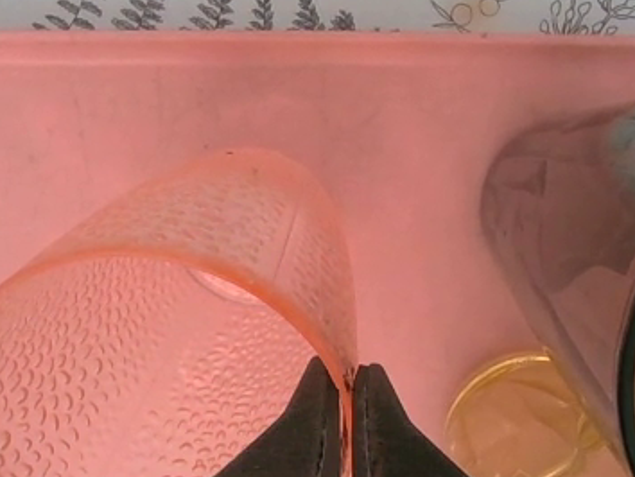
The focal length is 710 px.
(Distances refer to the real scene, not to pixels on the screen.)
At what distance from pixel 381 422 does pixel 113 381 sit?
84 millimetres

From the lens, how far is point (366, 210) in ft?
0.77

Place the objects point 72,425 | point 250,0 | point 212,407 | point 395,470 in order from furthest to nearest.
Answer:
1. point 250,0
2. point 212,407
3. point 72,425
4. point 395,470

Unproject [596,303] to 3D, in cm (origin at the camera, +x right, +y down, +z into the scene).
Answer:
(4.5, 1.1, 11.2)

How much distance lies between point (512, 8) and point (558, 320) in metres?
0.13

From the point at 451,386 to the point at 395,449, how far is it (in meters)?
0.16

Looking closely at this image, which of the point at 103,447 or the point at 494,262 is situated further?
the point at 494,262

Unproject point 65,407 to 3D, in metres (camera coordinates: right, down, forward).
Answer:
(-0.054, 0.037, 0.154)

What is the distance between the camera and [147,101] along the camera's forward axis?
8.92 inches

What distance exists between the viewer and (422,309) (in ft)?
0.79

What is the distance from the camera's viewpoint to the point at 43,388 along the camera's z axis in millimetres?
150

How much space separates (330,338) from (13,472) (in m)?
0.07

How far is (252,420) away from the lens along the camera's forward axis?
173mm

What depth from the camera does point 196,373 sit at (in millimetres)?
183

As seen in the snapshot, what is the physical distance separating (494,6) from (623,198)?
0.416 ft

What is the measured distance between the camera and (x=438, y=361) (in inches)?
9.69

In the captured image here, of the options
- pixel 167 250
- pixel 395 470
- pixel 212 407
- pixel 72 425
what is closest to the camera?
pixel 395 470

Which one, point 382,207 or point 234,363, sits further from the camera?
point 382,207

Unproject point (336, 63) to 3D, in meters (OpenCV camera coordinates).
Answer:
(0.006, -0.054, 0.224)

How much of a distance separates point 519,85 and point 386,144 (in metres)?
0.05

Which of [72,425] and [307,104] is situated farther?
[307,104]

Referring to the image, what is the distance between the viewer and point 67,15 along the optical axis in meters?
0.22

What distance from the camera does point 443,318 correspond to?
0.796ft
